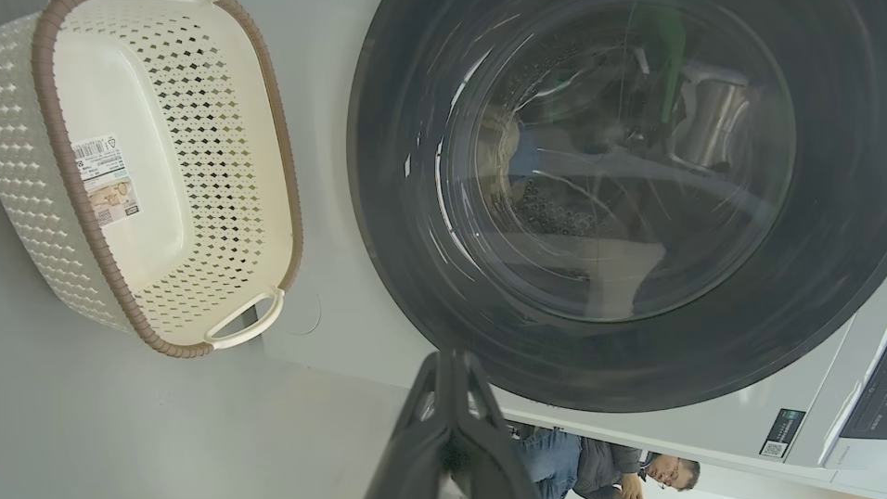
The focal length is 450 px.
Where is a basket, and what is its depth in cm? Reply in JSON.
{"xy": [121, 96], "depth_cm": 42.7}
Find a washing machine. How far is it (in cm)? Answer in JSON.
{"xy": [674, 185], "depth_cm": 41.9}
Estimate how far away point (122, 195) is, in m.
0.45
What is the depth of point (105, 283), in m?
0.29
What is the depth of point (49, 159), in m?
0.25
